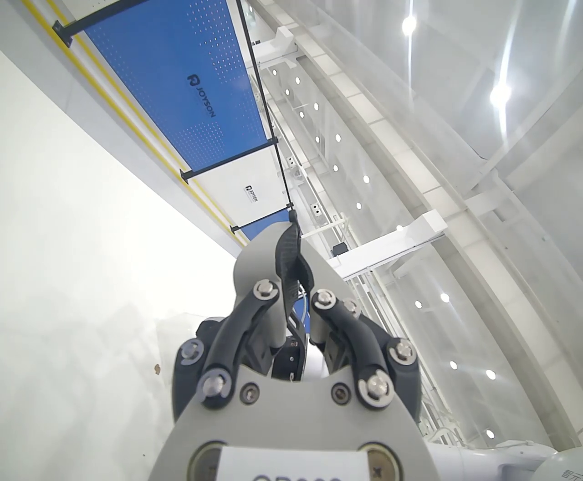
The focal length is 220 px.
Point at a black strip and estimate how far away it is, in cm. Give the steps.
Pixel: (272, 140)
Opposite edges: (181, 177), (277, 143)
Span in pixels = sqrt((277 - 181)^2 + (177 - 143)^2) = 102 px
Real span: about 118.3 cm
Distance from the camera = focal length * real span / span in pixels = 220 * 118.3 / 102 = 255.2 cm
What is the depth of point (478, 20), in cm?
219.6
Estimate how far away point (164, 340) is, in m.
0.32
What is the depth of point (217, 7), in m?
1.12
